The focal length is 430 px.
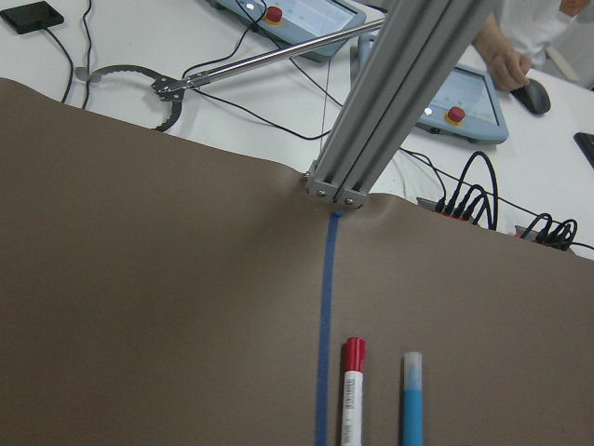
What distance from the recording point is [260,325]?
377 millimetres

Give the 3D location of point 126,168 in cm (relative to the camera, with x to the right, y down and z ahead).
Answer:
(-16.8, -5.4, 42.6)

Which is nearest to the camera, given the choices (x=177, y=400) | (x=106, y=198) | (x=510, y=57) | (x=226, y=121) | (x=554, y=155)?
(x=177, y=400)

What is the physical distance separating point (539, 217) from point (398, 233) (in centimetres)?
26.6

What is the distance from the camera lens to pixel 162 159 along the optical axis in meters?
0.445

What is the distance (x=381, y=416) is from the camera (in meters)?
0.364

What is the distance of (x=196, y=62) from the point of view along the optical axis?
0.714m

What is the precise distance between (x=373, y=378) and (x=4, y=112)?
43.0cm

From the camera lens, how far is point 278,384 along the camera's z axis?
353 mm

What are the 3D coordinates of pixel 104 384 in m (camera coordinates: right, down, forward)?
(-0.141, 0.118, 0.315)

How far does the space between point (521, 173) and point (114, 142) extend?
0.715 meters

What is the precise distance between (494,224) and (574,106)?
0.714 m

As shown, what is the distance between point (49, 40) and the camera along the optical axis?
64.3 centimetres

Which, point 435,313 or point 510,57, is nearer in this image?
point 435,313

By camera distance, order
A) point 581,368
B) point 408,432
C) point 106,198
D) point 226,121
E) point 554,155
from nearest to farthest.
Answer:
point 408,432 < point 106,198 < point 581,368 < point 226,121 < point 554,155

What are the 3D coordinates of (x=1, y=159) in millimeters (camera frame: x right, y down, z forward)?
(-268, -57, 390)

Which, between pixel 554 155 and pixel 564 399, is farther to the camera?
pixel 554 155

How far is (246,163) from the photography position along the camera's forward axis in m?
0.476

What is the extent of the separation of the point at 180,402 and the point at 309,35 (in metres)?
0.690

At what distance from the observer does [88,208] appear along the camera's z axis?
0.390m

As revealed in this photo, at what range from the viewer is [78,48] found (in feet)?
2.136

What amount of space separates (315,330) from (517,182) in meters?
0.585

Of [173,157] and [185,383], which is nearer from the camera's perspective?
[185,383]
